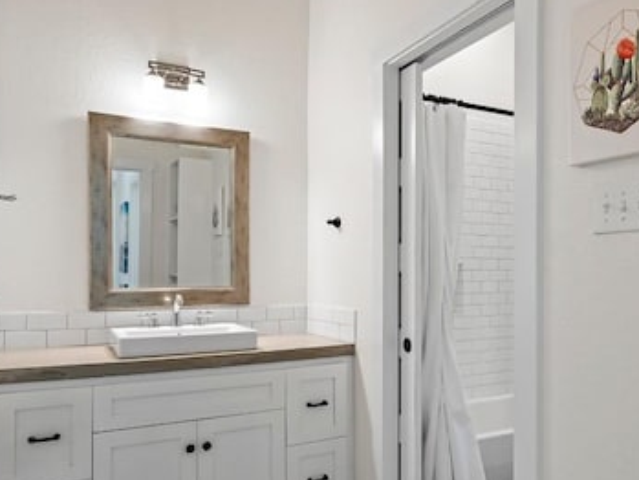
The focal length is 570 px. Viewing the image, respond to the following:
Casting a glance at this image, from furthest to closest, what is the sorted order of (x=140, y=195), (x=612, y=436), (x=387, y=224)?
(x=140, y=195), (x=387, y=224), (x=612, y=436)

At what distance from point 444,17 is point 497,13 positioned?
195 millimetres

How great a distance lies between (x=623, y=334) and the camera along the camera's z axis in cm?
133

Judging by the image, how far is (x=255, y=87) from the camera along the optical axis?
3.06m

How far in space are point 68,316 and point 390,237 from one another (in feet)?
4.85

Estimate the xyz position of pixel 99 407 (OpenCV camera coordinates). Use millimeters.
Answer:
(-805, 625, 2167)

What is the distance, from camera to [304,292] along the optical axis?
3125 millimetres

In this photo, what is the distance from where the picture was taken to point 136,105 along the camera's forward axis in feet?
9.21

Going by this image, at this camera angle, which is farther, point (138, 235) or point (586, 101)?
point (138, 235)

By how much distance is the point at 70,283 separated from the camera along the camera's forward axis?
8.74 ft

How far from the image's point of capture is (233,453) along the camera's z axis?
236cm

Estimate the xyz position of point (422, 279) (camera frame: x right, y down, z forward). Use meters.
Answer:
(0.45, 0.17, 2.42)

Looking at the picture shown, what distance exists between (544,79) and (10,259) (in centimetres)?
224

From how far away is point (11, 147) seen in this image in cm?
258

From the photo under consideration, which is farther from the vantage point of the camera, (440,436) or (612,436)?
(440,436)

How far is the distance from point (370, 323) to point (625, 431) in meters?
1.28

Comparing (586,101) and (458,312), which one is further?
(458,312)

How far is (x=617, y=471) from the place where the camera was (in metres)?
1.33

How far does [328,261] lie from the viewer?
114 inches

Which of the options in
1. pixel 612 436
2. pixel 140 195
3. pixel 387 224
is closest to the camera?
pixel 612 436

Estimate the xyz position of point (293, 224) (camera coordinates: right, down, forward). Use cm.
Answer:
(-13, -8, 312)

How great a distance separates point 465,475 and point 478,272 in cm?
118

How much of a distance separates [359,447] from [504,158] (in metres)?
1.86
